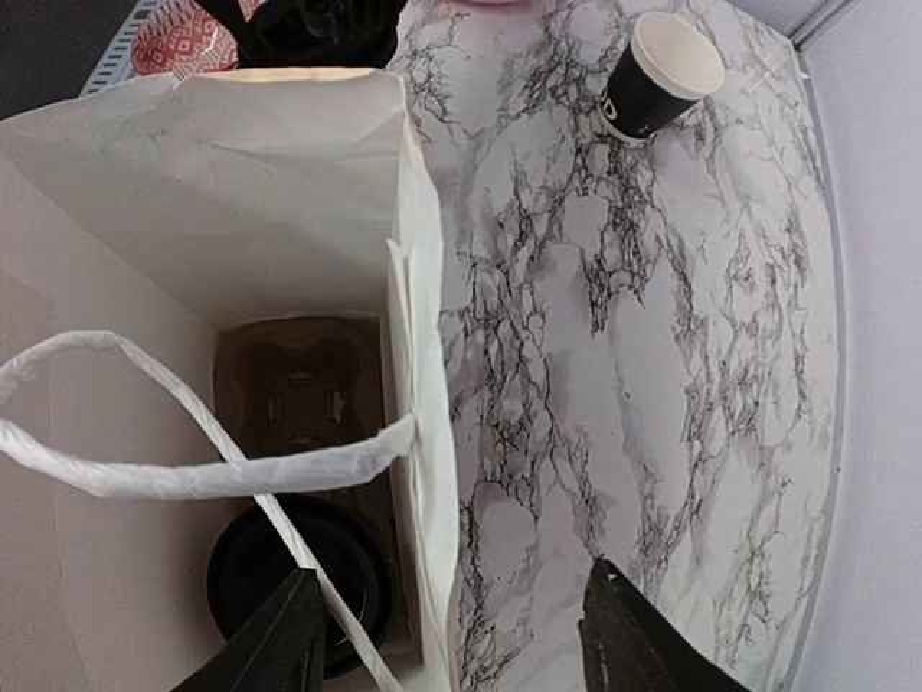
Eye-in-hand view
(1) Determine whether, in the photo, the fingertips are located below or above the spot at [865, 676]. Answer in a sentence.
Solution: In the photo, the fingertips are above the spot at [865, 676].
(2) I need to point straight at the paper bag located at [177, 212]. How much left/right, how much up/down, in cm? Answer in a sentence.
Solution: Translate 9.1 cm left and 6.3 cm up.
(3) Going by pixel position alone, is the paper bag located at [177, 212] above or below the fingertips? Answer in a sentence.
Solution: The paper bag located at [177, 212] appears above the fingertips in the 2D image.
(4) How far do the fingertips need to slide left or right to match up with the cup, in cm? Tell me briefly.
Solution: 17.5 cm right to line up with the cup.
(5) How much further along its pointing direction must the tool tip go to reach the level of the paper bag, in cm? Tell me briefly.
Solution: Around 8.8 cm to go.
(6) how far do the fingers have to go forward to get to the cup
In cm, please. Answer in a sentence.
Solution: That'd be 32.5 cm.
